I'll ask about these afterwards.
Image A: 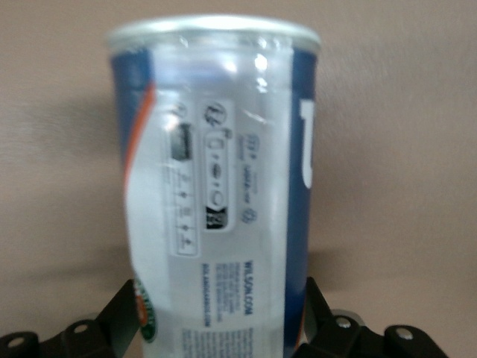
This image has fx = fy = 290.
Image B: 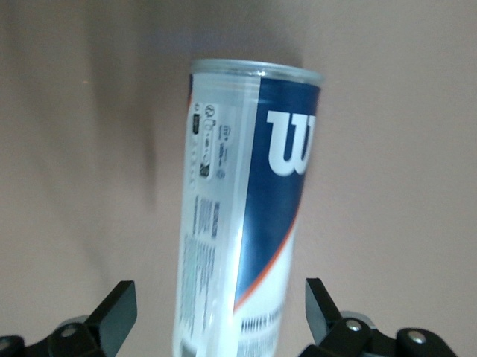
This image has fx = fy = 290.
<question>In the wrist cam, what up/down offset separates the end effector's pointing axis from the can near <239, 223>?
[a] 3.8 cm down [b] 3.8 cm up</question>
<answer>b</answer>
